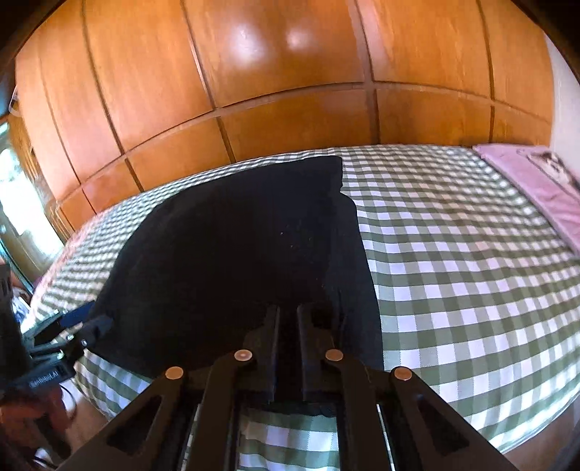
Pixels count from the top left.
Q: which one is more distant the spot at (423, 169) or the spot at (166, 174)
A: the spot at (166, 174)
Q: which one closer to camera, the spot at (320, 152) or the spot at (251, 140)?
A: the spot at (320, 152)
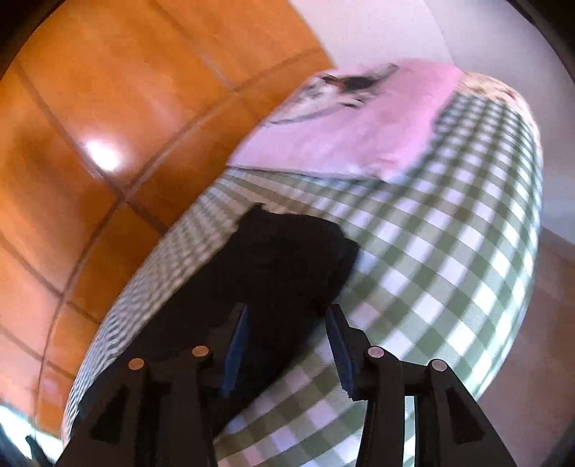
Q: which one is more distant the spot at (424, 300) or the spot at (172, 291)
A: the spot at (172, 291)
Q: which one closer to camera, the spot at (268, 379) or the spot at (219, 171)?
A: the spot at (268, 379)
